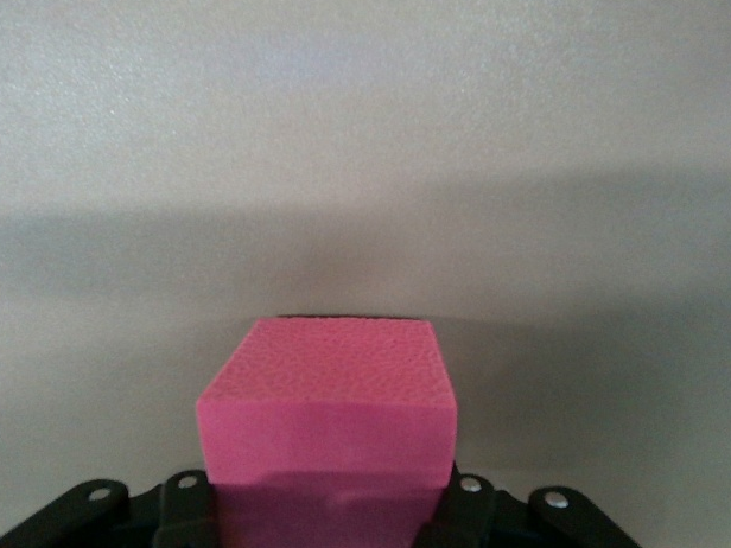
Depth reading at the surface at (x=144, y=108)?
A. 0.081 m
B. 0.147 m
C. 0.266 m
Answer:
B
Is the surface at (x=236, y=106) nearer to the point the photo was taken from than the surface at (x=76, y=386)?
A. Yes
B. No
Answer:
A
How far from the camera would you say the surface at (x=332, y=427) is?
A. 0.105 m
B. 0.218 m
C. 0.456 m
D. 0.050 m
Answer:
A
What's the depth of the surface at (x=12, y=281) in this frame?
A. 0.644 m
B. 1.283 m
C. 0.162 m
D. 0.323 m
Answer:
C
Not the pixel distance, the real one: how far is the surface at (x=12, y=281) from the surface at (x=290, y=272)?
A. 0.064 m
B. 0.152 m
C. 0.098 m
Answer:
C
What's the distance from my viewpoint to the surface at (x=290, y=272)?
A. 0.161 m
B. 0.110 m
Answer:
A
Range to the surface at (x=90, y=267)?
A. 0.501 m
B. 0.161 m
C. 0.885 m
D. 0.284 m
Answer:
B
